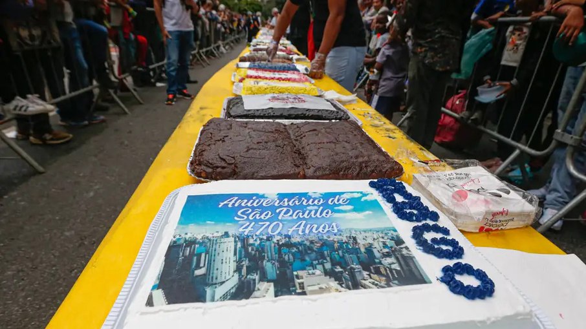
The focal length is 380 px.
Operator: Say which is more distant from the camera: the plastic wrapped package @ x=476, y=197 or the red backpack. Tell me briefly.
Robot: The red backpack is further away.
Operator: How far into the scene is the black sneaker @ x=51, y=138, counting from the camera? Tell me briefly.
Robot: I'd estimate 7.6ft.
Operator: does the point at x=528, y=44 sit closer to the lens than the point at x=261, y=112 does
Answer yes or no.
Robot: No.
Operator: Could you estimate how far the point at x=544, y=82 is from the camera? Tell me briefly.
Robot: Its depth is about 6.6ft.
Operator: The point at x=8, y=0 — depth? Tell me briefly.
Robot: It's 5.9ft away.
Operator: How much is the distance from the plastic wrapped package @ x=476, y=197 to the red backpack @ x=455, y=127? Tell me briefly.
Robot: Just about 6.4ft.
